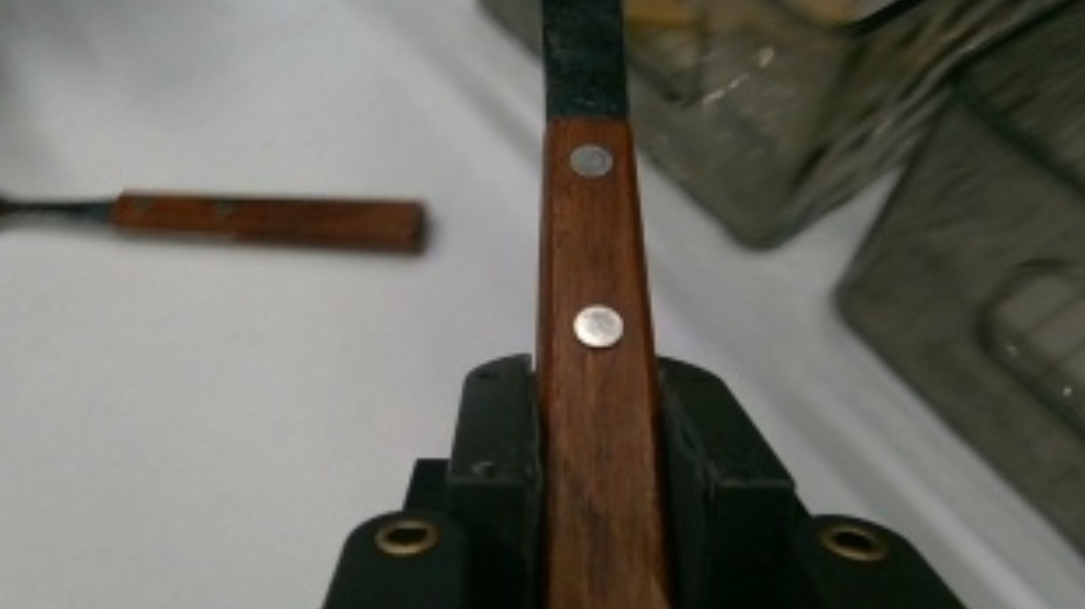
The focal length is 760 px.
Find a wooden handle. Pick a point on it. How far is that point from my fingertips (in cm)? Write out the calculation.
Where the fingertips would meet: at (570, 405), depth ~ 11.2 cm
Wooden handle: at (358, 225), depth ~ 22.2 cm
Ahead = object depth - fingertip depth = 22.2 - 11.2 = 11.0 cm
Right of the fingertips ~ -5.3 cm
Down from the fingertips ~ -4.6 cm
Total distance = sqrt(ahead**2 + right**2 + down**2) = sqrt(11.0**2 + (-5.3)**2 + (-4.6)**2) = 13.0 cm
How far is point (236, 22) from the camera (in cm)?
28.6
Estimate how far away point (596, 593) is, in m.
0.075
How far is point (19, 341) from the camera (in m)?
0.223
